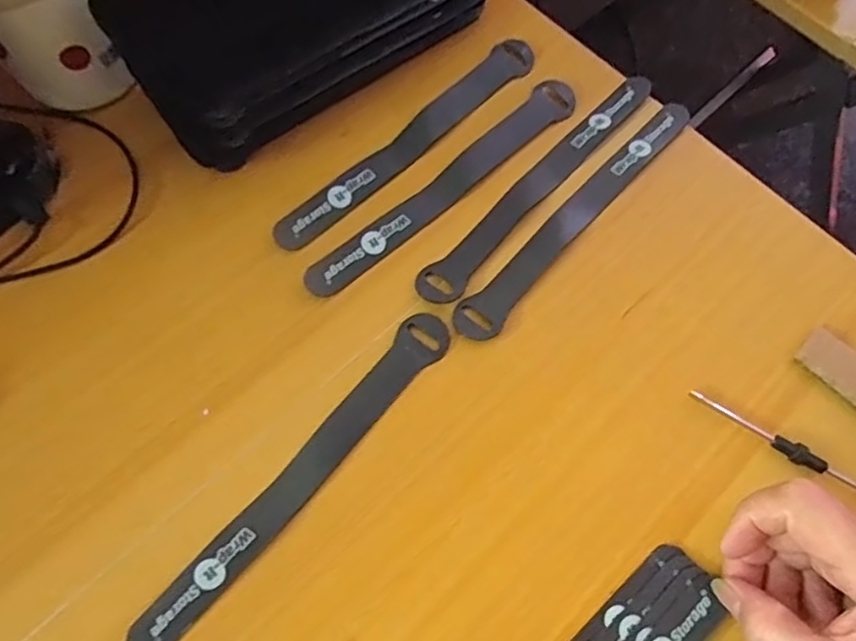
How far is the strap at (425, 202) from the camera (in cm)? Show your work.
Edge pixels: (308, 290), (570, 87)
Real size: about 19.0 cm
Apparent size = sqrt((570 - 308)^2 + (290 - 87)^2) = 331 px
Focal length: about 610 px
Depth = focal length * real size / apparent size = 610 * 19.0 / 331 = 35.0 cm
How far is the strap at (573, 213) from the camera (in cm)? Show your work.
Edge pixels: (462, 336), (688, 111)
Real size: about 18.1 cm
Apparent size = sqrt((688 - 462)^2 + (336 - 111)^2) = 319 px
Depth = focal length * real size / apparent size = 610 * 18.1 / 319 = 34.6 cm
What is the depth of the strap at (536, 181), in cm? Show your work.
Edge pixels: (425, 299), (650, 86)
Real size: about 17.8 cm
Apparent size = sqrt((650 - 425)^2 + (299 - 86)^2) = 310 px
Depth = focal length * real size / apparent size = 610 * 17.8 / 310 = 35.0 cm
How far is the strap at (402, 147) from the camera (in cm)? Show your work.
Edge pixels: (276, 243), (529, 46)
Real size: about 19.0 cm
Apparent size = sqrt((529 - 276)^2 + (243 - 46)^2) = 321 px
Depth = focal length * real size / apparent size = 610 * 19.0 / 321 = 36.1 cm
